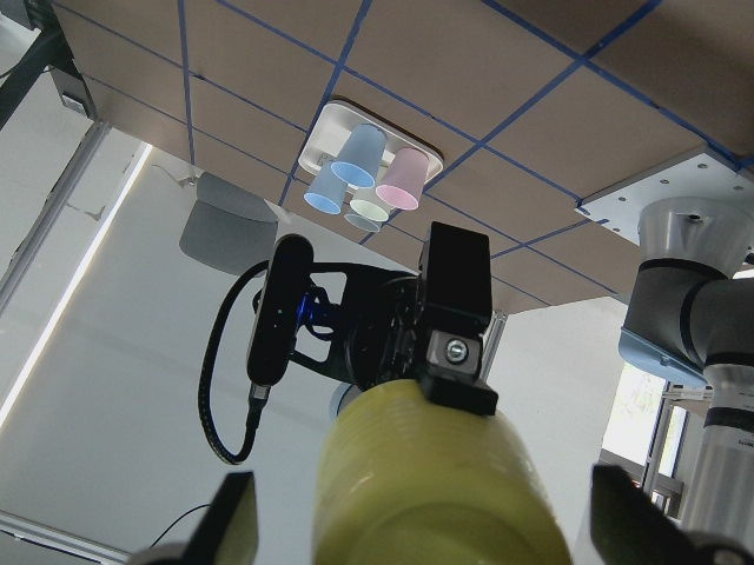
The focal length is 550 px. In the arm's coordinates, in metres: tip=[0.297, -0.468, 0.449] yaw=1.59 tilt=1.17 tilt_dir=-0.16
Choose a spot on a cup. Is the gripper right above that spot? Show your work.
Cup: at (435, 483)
Spot straight below the gripper: (420, 481)
Error right in the picture: about 0.005 m
Error up in the picture: about 0.001 m
Picture right, in the arm's axes = (cos(yaw), sin(yaw)) = (cos(1.59), sin(1.59)) = (-0.019, 1.000)
Picture up, in the arm's axes = (-sin(yaw), cos(yaw)) = (-1.000, -0.019)
Move = error right * picture right + error up * picture up = 0.005 * (-0.019, 1.000) + 0.001 * (-1.000, -0.019) = (-0.001, 0.005) m
Target = tip + move = (0.297, -0.468) + (-0.001, 0.005) = (0.296, -0.463) m
Length of the move = sqrt((-0.001)^2 + 0.005^2) = 0.005 m
Lined up (within 0.02 m)? 0.005 < 0.02, so yes
